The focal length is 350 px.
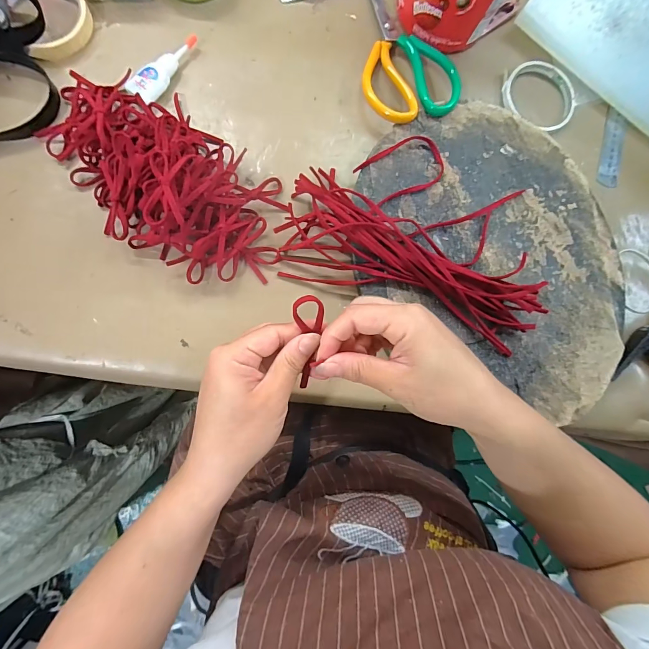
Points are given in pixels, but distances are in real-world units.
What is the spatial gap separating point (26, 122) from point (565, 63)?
0.58 metres

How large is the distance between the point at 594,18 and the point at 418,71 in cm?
20.9

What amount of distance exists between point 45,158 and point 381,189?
0.33 metres

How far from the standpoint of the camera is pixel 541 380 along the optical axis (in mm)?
356

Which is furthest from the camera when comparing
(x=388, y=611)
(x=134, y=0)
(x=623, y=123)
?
(x=623, y=123)

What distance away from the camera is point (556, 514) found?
0.873 ft

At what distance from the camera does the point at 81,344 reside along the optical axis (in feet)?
1.05

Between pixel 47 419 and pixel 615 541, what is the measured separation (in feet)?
2.65

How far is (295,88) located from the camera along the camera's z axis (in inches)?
15.06

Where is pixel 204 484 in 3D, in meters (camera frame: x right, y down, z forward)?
(-0.073, 0.097, 0.213)

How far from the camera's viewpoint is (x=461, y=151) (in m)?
0.38

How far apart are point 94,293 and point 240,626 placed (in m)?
0.29

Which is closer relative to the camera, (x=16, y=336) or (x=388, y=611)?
(x=388, y=611)

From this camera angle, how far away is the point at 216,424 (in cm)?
21.3

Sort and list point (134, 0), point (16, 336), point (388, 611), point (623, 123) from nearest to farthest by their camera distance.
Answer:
point (388, 611), point (16, 336), point (134, 0), point (623, 123)

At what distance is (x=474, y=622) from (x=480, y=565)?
49 mm

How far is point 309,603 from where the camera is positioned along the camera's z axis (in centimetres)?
22.0

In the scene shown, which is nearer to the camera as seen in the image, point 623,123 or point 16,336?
point 16,336

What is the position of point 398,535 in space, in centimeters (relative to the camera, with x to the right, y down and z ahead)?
(6.0, 17.1, 28.3)

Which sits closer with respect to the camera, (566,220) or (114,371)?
(114,371)

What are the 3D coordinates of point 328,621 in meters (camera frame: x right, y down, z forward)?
(0.002, 0.174, 0.205)

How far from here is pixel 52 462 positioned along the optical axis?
61.9cm

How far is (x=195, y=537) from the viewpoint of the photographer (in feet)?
0.73
